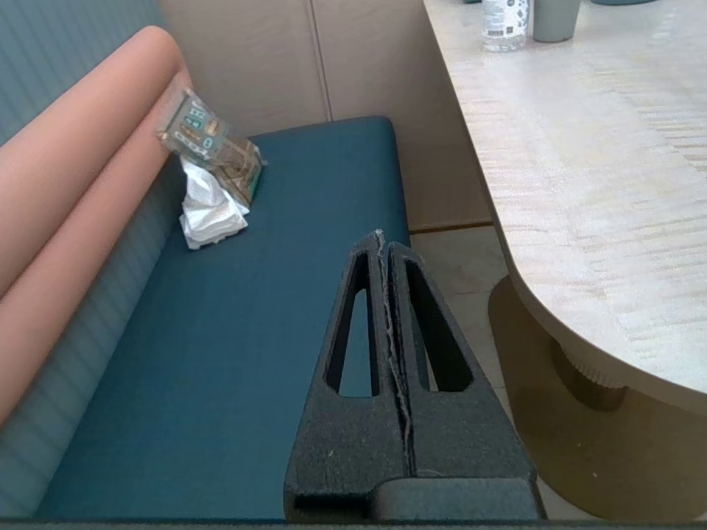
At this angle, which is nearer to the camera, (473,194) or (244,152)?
(244,152)

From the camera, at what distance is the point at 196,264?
1.03m

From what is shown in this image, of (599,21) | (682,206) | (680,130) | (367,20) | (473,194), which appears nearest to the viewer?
(682,206)

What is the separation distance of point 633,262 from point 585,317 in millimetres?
77

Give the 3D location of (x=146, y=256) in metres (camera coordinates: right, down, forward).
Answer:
(-0.445, -0.019, 1.011)

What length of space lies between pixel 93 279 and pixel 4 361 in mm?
225

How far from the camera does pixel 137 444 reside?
2.255ft

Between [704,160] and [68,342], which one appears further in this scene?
[68,342]

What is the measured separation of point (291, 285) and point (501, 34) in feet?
1.86

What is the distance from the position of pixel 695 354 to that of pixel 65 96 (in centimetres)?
95.2

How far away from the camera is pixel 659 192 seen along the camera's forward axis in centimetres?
44.3

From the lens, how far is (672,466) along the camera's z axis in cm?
97.9

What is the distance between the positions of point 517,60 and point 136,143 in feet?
2.41

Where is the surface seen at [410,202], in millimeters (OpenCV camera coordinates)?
(210, -233, 1765)

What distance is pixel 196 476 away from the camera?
636 millimetres

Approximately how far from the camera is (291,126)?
159.8 cm

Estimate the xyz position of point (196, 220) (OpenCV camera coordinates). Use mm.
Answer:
(-361, -104, 1087)

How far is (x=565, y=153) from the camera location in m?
0.52

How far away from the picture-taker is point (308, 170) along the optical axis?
1284 mm

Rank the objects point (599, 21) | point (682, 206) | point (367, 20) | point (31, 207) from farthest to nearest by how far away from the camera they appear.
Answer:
point (367, 20) > point (599, 21) > point (31, 207) > point (682, 206)

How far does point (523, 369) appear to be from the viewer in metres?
1.21

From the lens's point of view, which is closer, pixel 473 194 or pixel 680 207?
pixel 680 207

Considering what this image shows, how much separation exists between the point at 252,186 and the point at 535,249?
931mm
